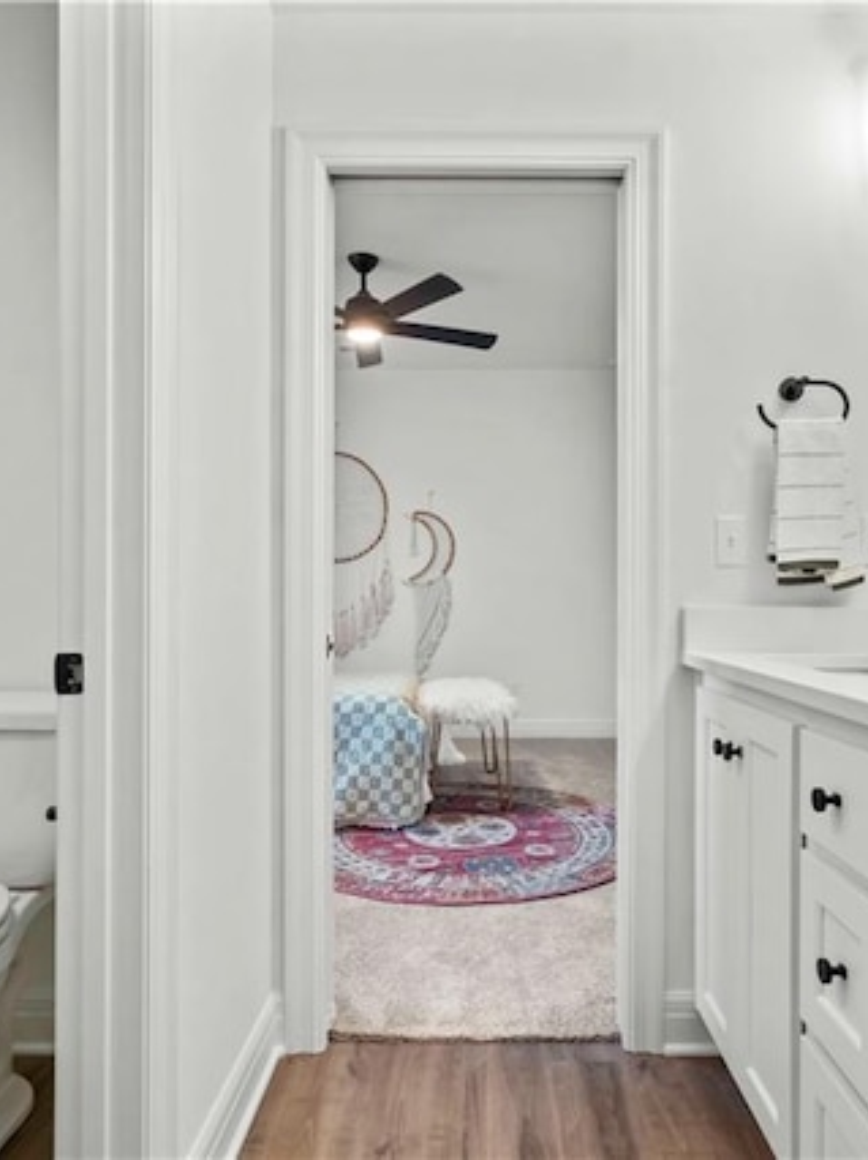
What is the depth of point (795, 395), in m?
1.993
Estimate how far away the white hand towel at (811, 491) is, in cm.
189.8
